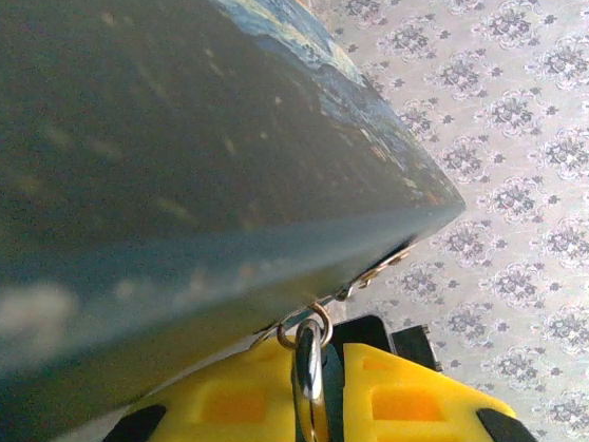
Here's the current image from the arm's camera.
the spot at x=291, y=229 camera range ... 6.2 cm
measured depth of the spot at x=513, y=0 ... 51.8 cm
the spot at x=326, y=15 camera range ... 51.5 cm
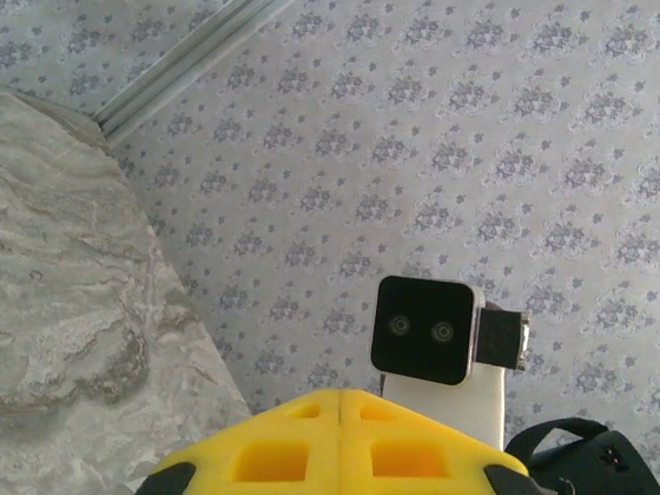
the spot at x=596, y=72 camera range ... 59.4 cm
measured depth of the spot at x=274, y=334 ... 71.4 cm
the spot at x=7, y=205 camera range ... 48.3 cm
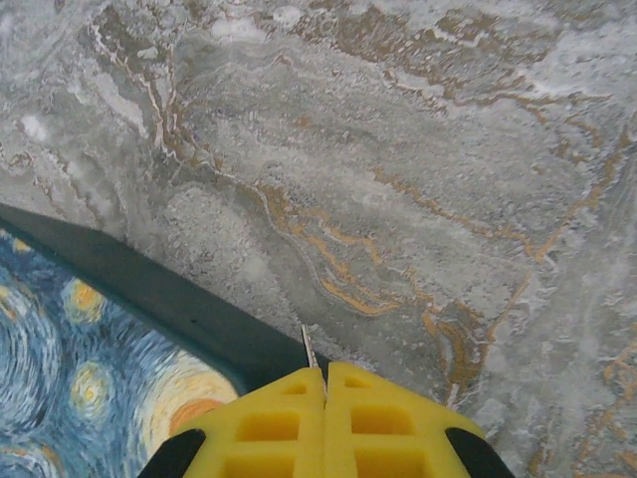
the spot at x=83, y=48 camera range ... 26.0 cm
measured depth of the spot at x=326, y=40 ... 19.4 cm
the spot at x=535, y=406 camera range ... 13.2 cm
